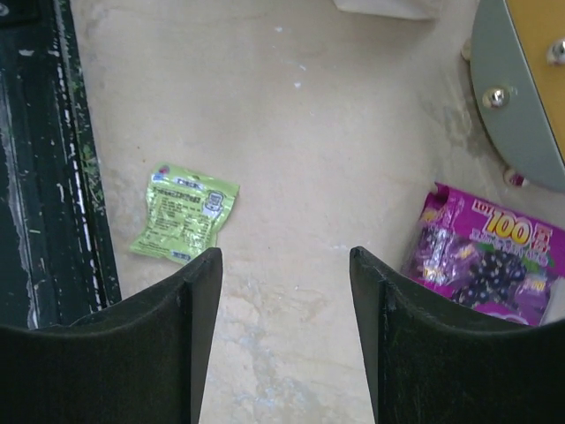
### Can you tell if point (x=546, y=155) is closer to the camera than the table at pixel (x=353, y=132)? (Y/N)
Y

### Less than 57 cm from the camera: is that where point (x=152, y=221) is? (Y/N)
Y

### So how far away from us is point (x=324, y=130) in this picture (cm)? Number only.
38.5

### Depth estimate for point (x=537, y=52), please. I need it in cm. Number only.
28.7

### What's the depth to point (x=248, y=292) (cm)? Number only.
36.0

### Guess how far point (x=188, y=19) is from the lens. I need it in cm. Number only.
39.5

